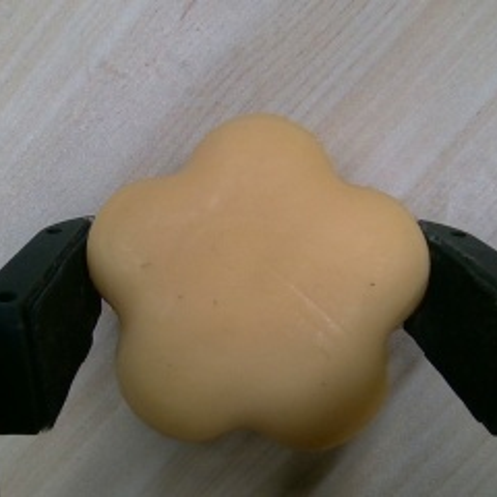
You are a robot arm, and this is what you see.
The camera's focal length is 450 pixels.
The width across the soap works out to 5.0 centimeters.
The soap sits 6.9 centimeters from the camera.
